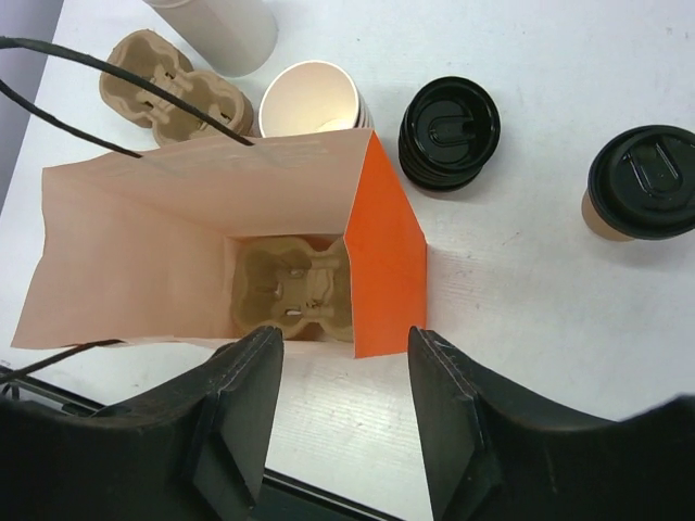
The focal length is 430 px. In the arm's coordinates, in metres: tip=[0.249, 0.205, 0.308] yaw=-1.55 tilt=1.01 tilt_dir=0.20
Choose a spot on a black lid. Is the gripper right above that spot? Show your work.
Black lid: at (450, 127)
Going straight down, the gripper lands at: (395, 310)
Offset right in the image: about 0.036 m
Offset up in the image: about 0.171 m
Image right, in the arm's axes = (cos(yaw), sin(yaw)) = (cos(-1.55), sin(-1.55)) = (0.021, -1.000)
Image up, in the arm's axes = (-sin(yaw), cos(yaw)) = (1.000, 0.021)
Move = offset right * image right + offset up * image up = 0.036 * (0.021, -1.000) + 0.171 * (1.000, 0.021) = (0.172, -0.032) m
New position = tip + move = (0.249, 0.205) + (0.172, -0.032) = (0.421, 0.173) m
Distance to move = sqrt(0.172^2 + (-0.032)^2) = 0.175 m
Lined up (within 0.02 m)? 0.175 >= 0.02, so no
